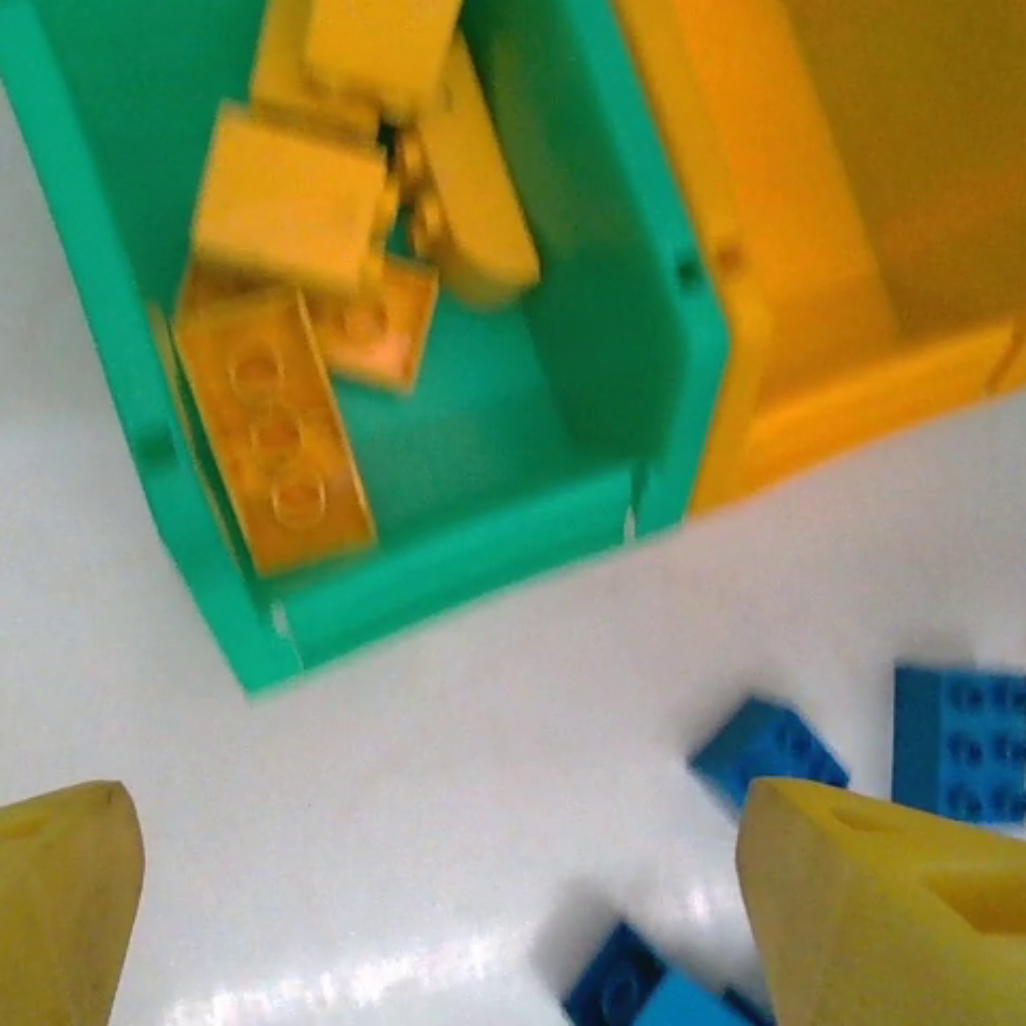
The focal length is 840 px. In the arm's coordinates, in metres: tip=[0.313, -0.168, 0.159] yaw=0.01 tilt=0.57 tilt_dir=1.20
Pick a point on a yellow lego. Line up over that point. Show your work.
Yellow lego: at (469, 225)
Going straight down, the gripper lands at: (316, 679)
Gap right in the picture ≈ 0.034 m
Gap up in the picture ≈ 0.116 m
Picture right, in the arm's axes = (cos(yaw), sin(yaw)) = (cos(0.01), sin(0.01)) = (1.000, 0.010)
Picture up, in the arm's axes = (-sin(yaw), cos(yaw)) = (-0.010, 1.000)
Move = gap right × picture right + gap up × picture up = 0.034 × (1.000, 0.010) + 0.116 × (-0.010, 1.000) = (0.033, 0.116) m
New position = tip + move = (0.313, -0.168) + (0.033, 0.116) = (0.346, -0.052) m
Length of the move = √(0.033² + 0.116²) = 0.121 m
Lined up before the move (within 0.02 m)? 0.121 ≥ 0.02, so no
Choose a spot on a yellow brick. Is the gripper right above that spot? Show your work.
Yellow brick: at (298, 208)
Going straight down, the gripper lands at: (316, 679)
Gap right in the picture ≈ -0.009 m
Gap up in the picture ≈ 0.110 m
Picture right, in the arm's axes = (cos(yaw), sin(yaw)) = (cos(0.01), sin(0.01)) = (1.000, 0.010)
Picture up, in the arm's axes = (-sin(yaw), cos(yaw)) = (-0.010, 1.000)
Move = gap right × picture right + gap up × picture up = -0.009 × (1.000, 0.010) + 0.110 × (-0.010, 1.000) = (-0.010, 0.110) m
New position = tip + move = (0.313, -0.168) + (-0.010, 0.110) = (0.303, -0.058) m
Length of the move = √((-0.010)² + 0.110²) = 0.110 m
Lined up (within 0.02 m)? 0.110 ≥ 0.02, so no
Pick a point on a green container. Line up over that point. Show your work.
Green container: at (543, 443)
Going straight down, the gripper lands at: (316, 679)
Gap right in the picture ≈ 0.065 m
Gap up in the picture ≈ 0.066 m
Picture right, in the arm's axes = (cos(yaw), sin(yaw)) = (cos(0.01), sin(0.01)) = (1.000, 0.010)
Picture up, in the arm's axes = (-sin(yaw), cos(yaw)) = (-0.010, 1.000)
Move = gap right × picture right + gap up × picture up = 0.065 × (1.000, 0.010) + 0.066 × (-0.010, 1.000) = (0.064, 0.067) m
New position = tip + move = (0.313, -0.168) + (0.064, 0.067) = (0.377, -0.101) m
Length of the move = √(0.064² + 0.067²) = 0.093 m
Lined up before the move (within 0.02 m)? 0.093 ≥ 0.02, so no
